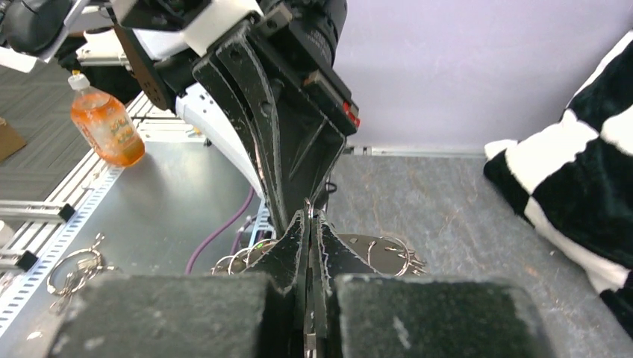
gripper aperture needed for the orange bottle? Use centimetres.
10.0 centimeters
Range to the orange bottle? Use centimetres.
64.0 centimeters
